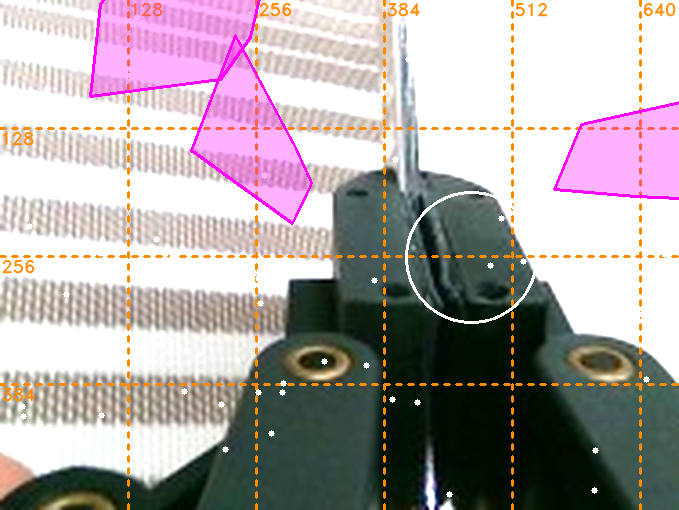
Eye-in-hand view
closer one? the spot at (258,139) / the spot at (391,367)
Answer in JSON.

{"answer": "spot at (391,367)"}

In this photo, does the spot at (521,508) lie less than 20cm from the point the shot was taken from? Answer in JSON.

{"answer": true}

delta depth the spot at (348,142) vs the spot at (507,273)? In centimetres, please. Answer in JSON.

{"answer_cm": 16.3}

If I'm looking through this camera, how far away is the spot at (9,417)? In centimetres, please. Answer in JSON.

{"answer_cm": 16.1}

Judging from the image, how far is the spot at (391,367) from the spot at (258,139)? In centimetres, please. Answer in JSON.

{"answer_cm": 16.1}

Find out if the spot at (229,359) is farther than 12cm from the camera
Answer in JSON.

{"answer": true}

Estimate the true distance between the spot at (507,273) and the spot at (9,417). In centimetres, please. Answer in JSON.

{"answer_cm": 12.1}

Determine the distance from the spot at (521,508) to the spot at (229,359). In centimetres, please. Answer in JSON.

{"answer_cm": 11.6}

